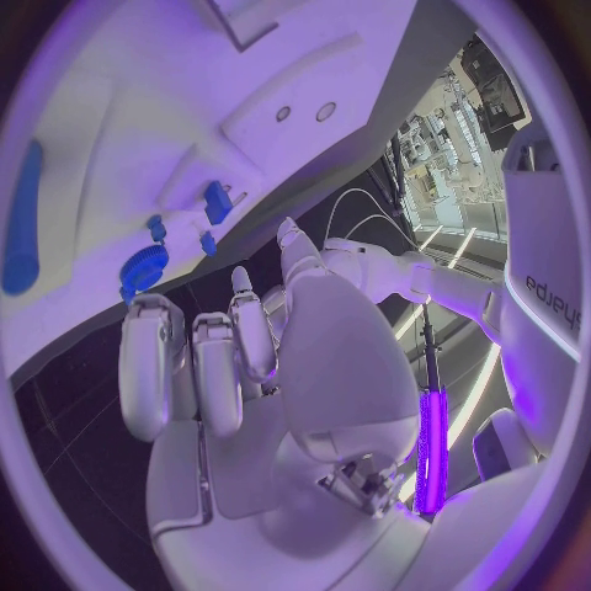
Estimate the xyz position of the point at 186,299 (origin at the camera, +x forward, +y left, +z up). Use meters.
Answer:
(0.811, 0.568, -0.022)

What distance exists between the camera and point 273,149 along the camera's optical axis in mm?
139

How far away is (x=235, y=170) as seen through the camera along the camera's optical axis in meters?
0.134

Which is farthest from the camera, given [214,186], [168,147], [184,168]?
[214,186]

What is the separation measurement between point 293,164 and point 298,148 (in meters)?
0.036

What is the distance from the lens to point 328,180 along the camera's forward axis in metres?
0.383

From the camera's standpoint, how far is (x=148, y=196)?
3.45 inches

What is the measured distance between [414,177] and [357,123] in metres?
3.685

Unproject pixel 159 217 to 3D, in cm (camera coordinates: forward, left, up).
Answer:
(11.5, 11.6, 5.5)

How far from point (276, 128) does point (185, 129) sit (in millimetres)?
74

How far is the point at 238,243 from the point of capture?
41.1 cm

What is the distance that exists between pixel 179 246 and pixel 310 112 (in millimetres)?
202

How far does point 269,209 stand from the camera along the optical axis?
1.077ft

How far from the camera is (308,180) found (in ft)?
0.995

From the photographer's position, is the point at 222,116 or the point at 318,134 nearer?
the point at 222,116

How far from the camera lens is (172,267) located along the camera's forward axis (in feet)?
0.767

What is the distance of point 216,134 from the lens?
0.087 metres

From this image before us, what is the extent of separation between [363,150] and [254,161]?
30.9 centimetres

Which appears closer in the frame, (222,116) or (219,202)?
(222,116)

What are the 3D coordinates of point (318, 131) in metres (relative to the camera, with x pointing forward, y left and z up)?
(0.147, -0.031, 0.143)

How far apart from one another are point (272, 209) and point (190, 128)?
28.4 centimetres

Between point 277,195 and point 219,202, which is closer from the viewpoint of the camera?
point 219,202

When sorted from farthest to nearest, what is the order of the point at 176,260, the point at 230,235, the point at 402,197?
1. the point at 402,197
2. the point at 230,235
3. the point at 176,260
